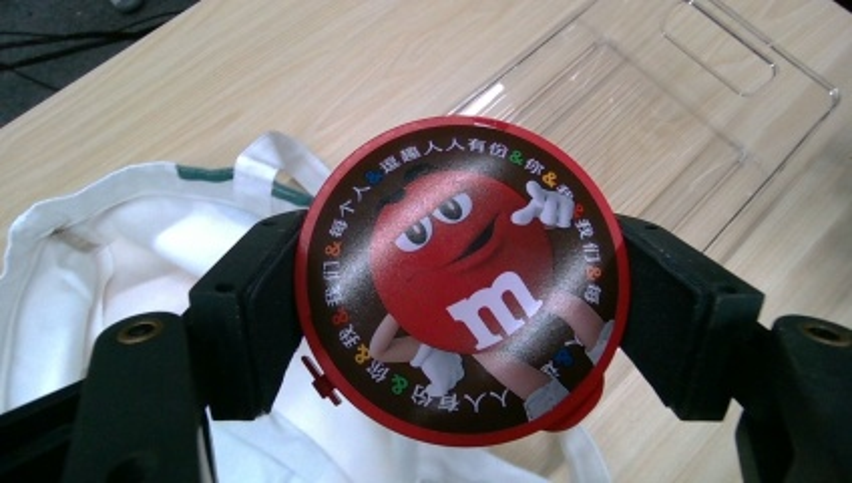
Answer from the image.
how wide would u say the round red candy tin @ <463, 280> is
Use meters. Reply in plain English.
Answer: Side to side, the width of the round red candy tin @ <463, 280> is about 0.065 m.
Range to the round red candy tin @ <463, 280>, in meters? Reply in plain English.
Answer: The round red candy tin @ <463, 280> appears at a camera distance of 0.084 m.
